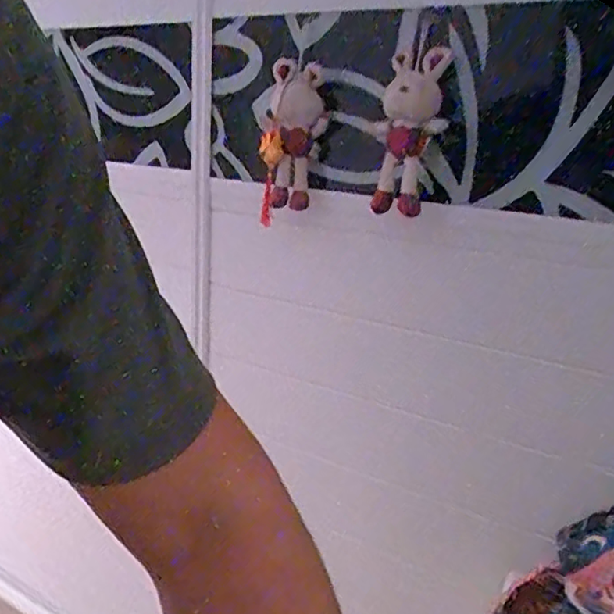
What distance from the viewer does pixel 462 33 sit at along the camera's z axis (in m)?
0.672

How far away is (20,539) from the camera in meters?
1.730

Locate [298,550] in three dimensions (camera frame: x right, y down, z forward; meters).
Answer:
(-0.005, 0.130, 0.313)

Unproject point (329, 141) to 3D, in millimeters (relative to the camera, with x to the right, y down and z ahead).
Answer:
(33, -246, 868)

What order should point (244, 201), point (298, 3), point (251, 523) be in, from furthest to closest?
point (244, 201), point (298, 3), point (251, 523)

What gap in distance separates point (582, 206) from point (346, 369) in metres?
0.433

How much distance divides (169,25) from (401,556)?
943 mm

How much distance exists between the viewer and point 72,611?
1640 mm

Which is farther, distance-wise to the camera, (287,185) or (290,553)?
(287,185)

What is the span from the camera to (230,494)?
310 mm

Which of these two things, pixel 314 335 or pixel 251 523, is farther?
pixel 314 335

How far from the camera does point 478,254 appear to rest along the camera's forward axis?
81.4cm

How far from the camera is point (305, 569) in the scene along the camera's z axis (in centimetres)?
31.0

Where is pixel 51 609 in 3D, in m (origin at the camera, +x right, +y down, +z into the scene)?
(-0.718, 0.849, 1.644)

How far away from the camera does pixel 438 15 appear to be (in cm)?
68.1

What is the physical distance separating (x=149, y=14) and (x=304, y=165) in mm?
384

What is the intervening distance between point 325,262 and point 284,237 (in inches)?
3.03

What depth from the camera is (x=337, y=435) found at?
1016mm

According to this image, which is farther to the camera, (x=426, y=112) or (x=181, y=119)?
(x=181, y=119)

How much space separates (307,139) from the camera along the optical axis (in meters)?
0.815

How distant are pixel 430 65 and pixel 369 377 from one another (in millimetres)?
480

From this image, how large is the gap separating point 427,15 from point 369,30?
11.5 centimetres

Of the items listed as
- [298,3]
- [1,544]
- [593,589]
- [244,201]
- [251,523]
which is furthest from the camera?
[1,544]
